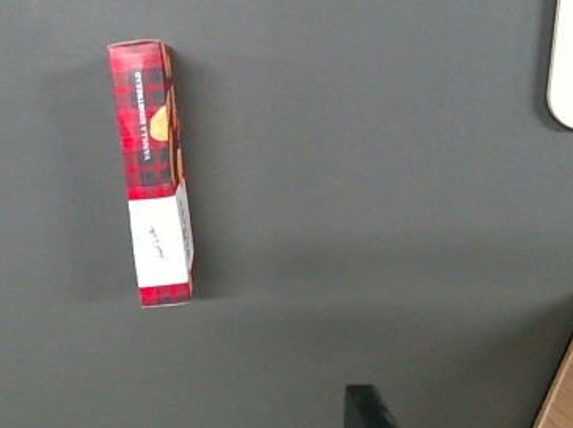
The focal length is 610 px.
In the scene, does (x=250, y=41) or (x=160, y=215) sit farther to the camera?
(x=250, y=41)

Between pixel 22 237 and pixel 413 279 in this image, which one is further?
pixel 413 279

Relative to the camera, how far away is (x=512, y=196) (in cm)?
62.2

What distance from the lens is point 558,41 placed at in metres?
0.593

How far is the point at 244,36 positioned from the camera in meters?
0.554

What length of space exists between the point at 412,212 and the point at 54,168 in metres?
0.348

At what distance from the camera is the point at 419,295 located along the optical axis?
2.073ft

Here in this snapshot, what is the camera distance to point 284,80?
22.37 inches

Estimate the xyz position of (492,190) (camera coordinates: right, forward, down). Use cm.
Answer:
(19.6, 61.8, -2.3)

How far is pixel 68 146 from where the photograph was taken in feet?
1.815

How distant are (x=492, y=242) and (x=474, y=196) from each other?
5.0 centimetres

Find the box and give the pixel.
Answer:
(154, 171)

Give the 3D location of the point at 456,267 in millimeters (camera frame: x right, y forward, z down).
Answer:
(165, 631, 52)

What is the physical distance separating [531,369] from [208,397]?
33.3 cm

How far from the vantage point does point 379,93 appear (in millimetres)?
583

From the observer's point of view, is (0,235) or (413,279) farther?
(413,279)

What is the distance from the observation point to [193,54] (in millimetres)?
551

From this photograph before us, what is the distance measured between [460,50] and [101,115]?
0.340 m
